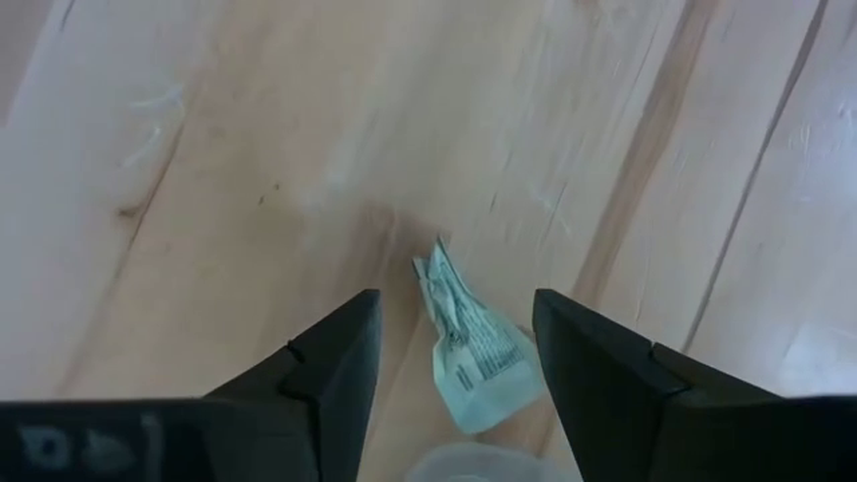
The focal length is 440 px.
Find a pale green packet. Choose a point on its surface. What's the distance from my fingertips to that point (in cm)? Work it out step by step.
Where the fingertips would meet: at (467, 313), depth ≈ 10.9 cm
Pale green packet: at (489, 383), depth ≈ 13.7 cm
Forward = object depth - fingertip depth = 13.7 - 10.9 = 2.8 cm
Right of the fingertips ≈ 1.0 cm
Down from the fingertips ≈ 2.7 cm
Total distance = √(forward² + right² + down²) = √(2.8² + 1.0² + 2.7²) = 4.0 cm
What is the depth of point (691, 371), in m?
0.066
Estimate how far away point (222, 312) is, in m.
0.131
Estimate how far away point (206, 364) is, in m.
0.131
